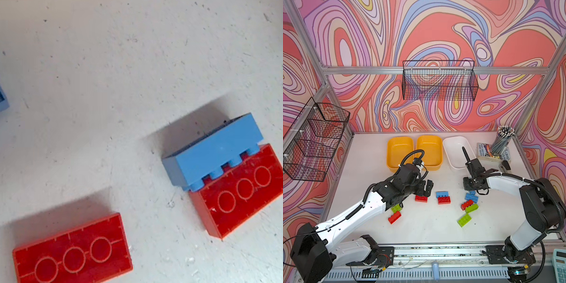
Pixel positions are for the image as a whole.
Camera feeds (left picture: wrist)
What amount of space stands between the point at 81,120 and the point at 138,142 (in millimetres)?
43

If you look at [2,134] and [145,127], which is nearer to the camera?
[2,134]

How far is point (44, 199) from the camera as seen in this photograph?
259 millimetres

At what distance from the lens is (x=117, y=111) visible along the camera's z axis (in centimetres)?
27.6

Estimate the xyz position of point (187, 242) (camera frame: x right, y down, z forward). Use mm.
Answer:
(32, 62, 279)

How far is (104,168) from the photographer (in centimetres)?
27.0

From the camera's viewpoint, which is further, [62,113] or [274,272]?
[274,272]

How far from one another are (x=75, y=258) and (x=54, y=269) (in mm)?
12

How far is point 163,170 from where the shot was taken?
280 mm

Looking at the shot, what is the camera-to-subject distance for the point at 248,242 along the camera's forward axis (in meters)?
0.290

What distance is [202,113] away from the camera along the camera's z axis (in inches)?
11.46

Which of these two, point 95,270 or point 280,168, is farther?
point 280,168

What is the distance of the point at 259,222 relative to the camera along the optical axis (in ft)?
0.962

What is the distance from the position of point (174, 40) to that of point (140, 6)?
1.46 inches

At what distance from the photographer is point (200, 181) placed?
0.257 metres

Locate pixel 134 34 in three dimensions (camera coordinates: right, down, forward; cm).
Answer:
(-0.5, -7.7, 28.4)

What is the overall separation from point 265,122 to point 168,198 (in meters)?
0.096

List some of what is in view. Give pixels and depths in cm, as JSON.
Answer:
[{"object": "lone red brick", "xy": [72, 262], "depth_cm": 24.1}]
